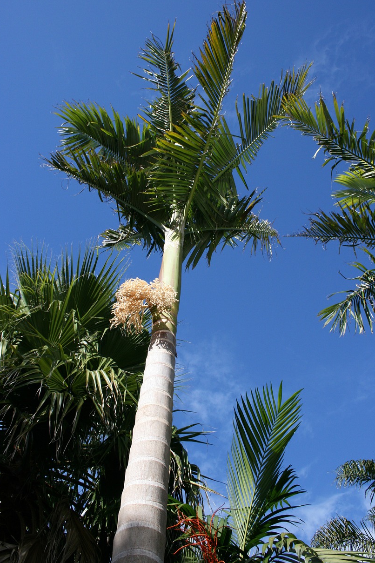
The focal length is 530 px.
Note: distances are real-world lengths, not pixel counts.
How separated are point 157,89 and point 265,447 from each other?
4.34 m

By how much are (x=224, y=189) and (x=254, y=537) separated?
356cm

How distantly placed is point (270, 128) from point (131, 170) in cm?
165

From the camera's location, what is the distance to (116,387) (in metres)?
4.43

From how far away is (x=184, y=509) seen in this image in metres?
4.32

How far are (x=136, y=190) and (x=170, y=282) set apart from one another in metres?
1.70

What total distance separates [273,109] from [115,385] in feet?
11.9

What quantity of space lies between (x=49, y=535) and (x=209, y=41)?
15.5ft

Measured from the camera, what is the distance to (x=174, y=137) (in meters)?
5.24

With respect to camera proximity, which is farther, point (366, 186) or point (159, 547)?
point (366, 186)

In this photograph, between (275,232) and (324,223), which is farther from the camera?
(324,223)

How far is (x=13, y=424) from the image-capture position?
4.77 metres

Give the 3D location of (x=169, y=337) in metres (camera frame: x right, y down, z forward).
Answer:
(-0.15, 0.46, 4.36)

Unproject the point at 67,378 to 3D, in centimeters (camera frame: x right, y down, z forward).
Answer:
(-107, 86, 466)

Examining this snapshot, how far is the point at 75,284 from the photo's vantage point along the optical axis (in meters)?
5.61

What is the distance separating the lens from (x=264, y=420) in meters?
4.58

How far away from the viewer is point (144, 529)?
10.0ft

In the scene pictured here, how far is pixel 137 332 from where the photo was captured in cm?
529

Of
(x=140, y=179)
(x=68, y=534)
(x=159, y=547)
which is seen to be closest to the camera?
(x=159, y=547)

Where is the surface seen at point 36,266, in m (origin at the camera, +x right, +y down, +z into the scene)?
(-1.70, -0.17, 5.92)

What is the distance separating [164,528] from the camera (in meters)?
3.24

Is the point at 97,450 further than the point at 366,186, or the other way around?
the point at 366,186

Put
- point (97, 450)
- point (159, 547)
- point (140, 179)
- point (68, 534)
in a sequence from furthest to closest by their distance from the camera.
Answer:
point (140, 179), point (97, 450), point (68, 534), point (159, 547)
